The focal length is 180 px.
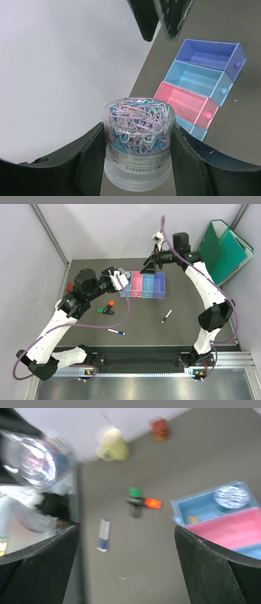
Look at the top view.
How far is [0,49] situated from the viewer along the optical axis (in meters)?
0.47

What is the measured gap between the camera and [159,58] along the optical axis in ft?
2.32

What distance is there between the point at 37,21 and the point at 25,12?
0.104 ft

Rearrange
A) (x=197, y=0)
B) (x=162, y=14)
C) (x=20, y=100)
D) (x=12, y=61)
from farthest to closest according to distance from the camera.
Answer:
(x=197, y=0) > (x=20, y=100) > (x=12, y=61) > (x=162, y=14)

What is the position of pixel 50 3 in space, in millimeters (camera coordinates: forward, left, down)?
(509, 221, -263)

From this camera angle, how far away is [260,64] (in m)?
0.44

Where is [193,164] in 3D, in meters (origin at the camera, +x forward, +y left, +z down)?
(0.078, -0.028, 0.030)

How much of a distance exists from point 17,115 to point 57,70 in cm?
17.7

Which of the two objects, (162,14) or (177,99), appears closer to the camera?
(162,14)

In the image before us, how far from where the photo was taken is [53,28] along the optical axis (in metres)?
0.53

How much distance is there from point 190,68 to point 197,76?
0.03 meters

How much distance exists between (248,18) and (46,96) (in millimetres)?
644

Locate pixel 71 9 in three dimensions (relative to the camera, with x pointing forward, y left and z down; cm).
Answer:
(54.5, 17.4, -26.4)

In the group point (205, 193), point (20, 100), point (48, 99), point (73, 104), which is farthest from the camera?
point (73, 104)

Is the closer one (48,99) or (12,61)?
(12,61)

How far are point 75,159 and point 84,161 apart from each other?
0.035 feet

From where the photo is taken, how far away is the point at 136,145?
0.12 meters

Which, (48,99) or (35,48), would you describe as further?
(48,99)

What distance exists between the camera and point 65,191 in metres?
0.07

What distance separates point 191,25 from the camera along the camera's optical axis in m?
0.65

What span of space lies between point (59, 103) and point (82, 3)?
1.053 ft

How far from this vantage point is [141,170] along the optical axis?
0.12m

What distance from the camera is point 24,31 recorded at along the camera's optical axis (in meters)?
0.49
